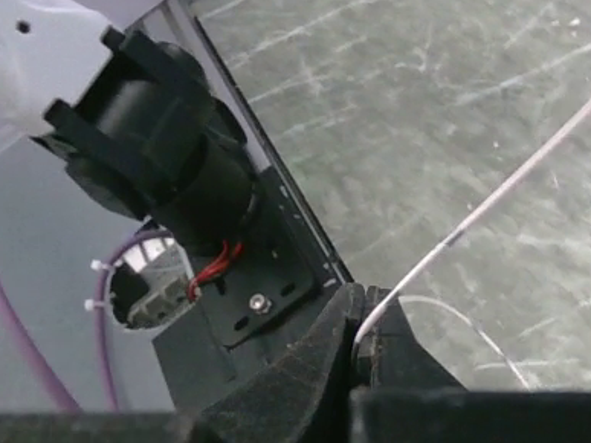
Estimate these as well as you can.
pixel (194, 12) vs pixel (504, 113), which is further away pixel (194, 12)
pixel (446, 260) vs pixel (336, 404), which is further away pixel (446, 260)
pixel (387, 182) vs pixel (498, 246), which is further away pixel (387, 182)
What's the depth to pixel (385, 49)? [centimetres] 48.4 cm
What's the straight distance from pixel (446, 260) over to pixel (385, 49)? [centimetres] 18.8 cm
